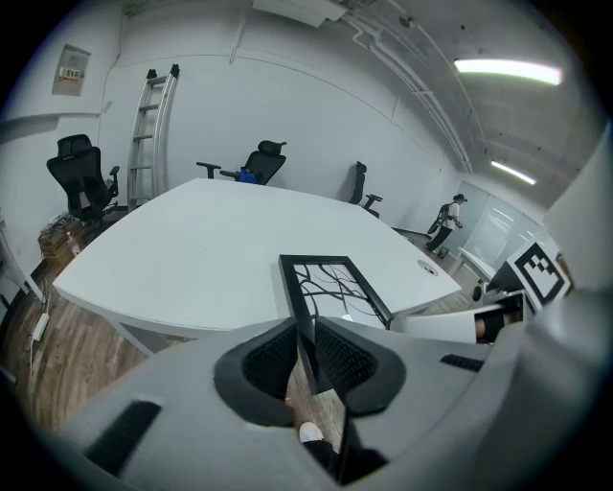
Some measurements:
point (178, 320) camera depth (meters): 0.1
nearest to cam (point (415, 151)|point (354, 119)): point (354, 119)
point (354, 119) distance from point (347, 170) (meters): 0.9
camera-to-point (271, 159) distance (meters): 1.3
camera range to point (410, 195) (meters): 3.1
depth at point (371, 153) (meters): 2.2
